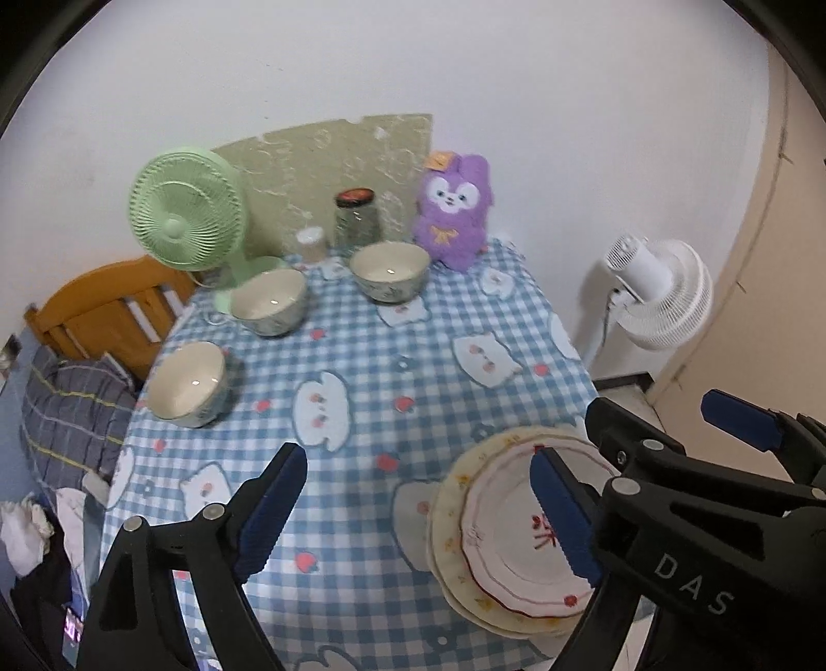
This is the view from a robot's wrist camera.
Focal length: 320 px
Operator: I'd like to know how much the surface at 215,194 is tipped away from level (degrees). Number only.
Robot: 88
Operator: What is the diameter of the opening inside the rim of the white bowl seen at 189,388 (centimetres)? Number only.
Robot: 11.4
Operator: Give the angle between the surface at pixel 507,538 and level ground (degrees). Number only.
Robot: 3
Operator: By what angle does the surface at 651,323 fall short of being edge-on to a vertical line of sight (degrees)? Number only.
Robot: 28
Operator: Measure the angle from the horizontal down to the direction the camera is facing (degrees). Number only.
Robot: 44
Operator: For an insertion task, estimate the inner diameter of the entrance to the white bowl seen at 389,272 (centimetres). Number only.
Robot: 11.3
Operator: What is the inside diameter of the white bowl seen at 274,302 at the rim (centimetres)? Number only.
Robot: 11.4
